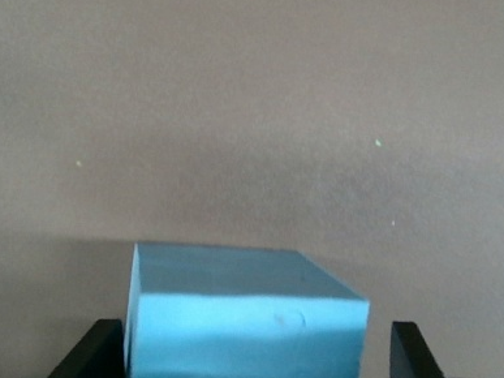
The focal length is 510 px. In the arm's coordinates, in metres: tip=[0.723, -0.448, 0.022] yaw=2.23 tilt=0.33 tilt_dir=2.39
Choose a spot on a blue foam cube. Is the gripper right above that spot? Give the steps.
Blue foam cube: pixel (246, 368)
Where the gripper would land: (256, 354)
Error right in the picture ≈ -0.012 m
Error up in the picture ≈ 0.012 m (measured in the arm's xy plane; from this camera angle, the point appears below the landing spot)
Picture right, in the arm's axes = (cos(yaw), sin(yaw)) = (cos(2.23), sin(2.23)) = (-0.612, 0.790)
Picture up, in the arm's axes = (-sin(yaw), cos(yaw)) = (-0.790, -0.612)
Move = error right × picture right + error up × picture up = -0.012 × (-0.612, 0.790) + 0.012 × (-0.790, -0.612) = (-0.002, -0.017) m
Goal = tip + move = (0.723, -0.448) + (-0.002, -0.017) = (0.721, -0.465) m
Distance to move = √((-0.002)² + (-0.017)²) = 0.017 m
Lined up (within 0.02 m)? 0.017 < 0.02, so yes
